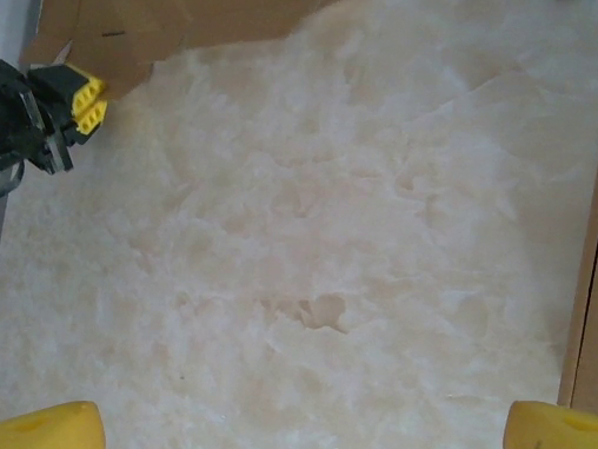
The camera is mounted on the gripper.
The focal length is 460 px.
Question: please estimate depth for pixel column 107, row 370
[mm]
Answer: 464 mm.

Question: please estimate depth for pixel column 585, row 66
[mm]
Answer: 271 mm.

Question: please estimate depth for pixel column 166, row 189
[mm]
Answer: 455 mm.

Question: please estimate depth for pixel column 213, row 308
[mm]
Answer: 399 mm.

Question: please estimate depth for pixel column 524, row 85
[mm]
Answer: 288 mm.

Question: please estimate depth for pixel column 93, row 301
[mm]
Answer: 493 mm.

